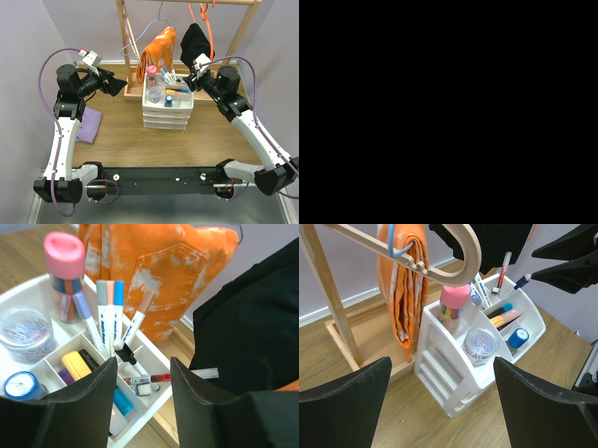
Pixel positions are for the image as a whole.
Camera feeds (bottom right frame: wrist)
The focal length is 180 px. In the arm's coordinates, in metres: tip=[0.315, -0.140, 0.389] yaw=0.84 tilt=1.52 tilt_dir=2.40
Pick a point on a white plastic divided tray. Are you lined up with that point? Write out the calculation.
White plastic divided tray: at (432, 324)
Spot straight below the gripper: (417, 436)
Error right in the image: about -0.001 m
Error up in the image: about 0.133 m
Image right, in the arm's axes = (cos(yaw), sin(yaw)) = (cos(0.84), sin(0.84)) = (0.667, 0.745)
Image up, in the arm's axes = (-sin(yaw), cos(yaw)) = (-0.745, 0.667)
Move = error right * image right + error up * image up = -0.001 * (0.667, 0.745) + 0.133 * (-0.745, 0.667) = (-0.100, 0.088) m
Goal = tip + move = (0.315, -0.140) + (-0.100, 0.088) = (0.215, -0.052) m
Length of the move = sqrt((-0.100)^2 + 0.088^2) = 0.133 m
Lined up (within 0.02 m)? 0.133 >= 0.02, so no
